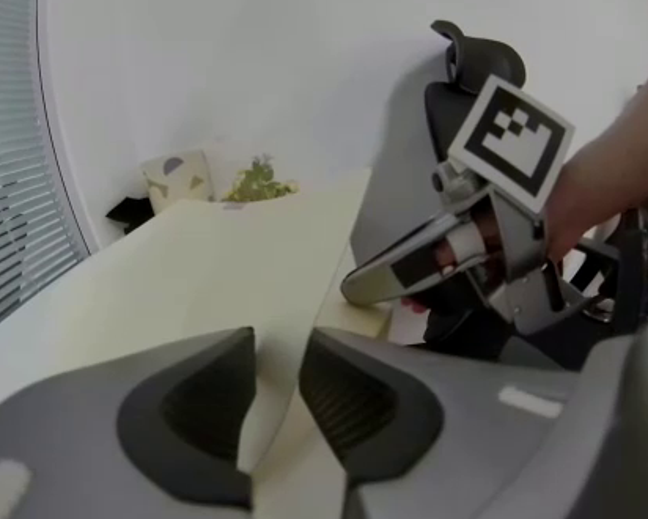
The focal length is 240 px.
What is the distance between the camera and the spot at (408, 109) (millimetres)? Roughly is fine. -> around 553 millimetres
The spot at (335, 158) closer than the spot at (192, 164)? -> no
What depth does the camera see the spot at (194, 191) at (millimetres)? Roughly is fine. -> around 509 millimetres
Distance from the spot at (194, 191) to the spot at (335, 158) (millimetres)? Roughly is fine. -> around 389 millimetres
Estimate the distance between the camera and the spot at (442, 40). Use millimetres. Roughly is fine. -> around 458 millimetres
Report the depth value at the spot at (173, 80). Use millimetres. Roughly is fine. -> around 455 millimetres
